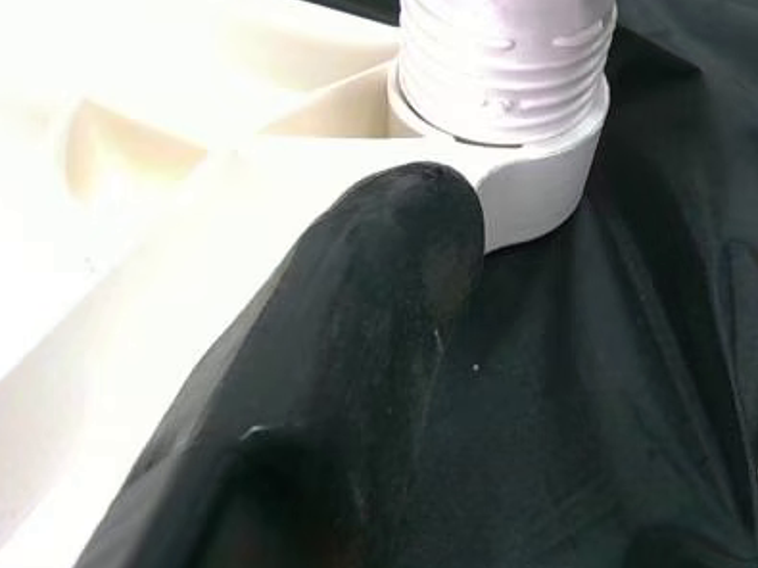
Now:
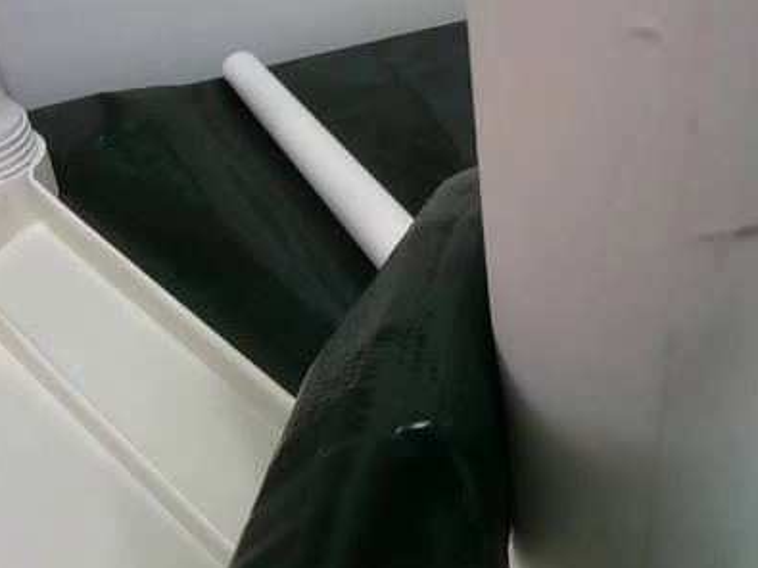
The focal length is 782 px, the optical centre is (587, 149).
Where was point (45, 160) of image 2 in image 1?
out of view
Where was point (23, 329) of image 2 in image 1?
out of view
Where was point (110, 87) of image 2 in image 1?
out of view
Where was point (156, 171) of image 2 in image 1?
out of view
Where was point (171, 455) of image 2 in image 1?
out of view
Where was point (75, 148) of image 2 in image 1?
out of view
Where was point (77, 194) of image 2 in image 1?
out of view
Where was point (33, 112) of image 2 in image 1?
out of view
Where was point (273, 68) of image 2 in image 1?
out of view
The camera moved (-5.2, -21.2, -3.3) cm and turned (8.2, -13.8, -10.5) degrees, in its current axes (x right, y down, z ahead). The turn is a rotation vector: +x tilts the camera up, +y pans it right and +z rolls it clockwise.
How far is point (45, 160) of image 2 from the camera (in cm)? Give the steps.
Match in image 1: out of view, so can't triangulate
Depth ≈ 45.9 cm
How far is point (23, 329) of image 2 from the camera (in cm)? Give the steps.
Match in image 1: out of view, so can't triangulate
Depth ≈ 37.1 cm
